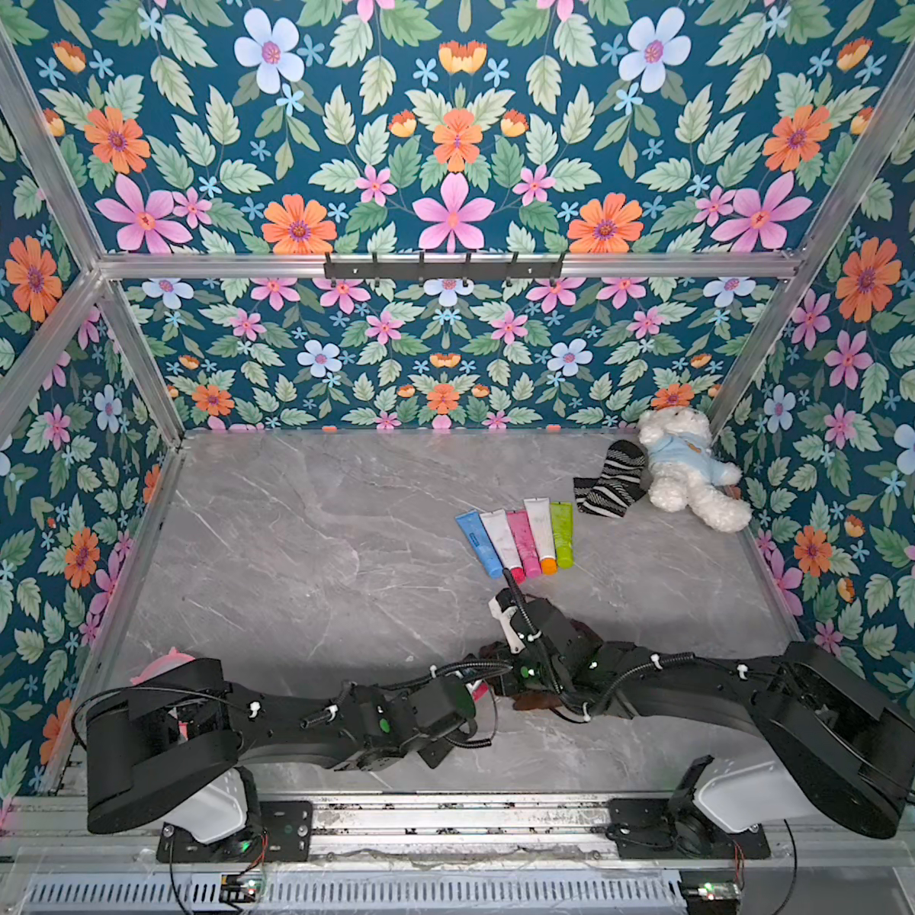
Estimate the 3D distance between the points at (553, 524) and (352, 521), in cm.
38.4
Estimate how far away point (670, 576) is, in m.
1.008
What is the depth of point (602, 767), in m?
0.806
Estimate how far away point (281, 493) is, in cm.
112.3
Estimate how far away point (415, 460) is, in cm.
118.4
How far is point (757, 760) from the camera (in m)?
0.558
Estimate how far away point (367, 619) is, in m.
0.951
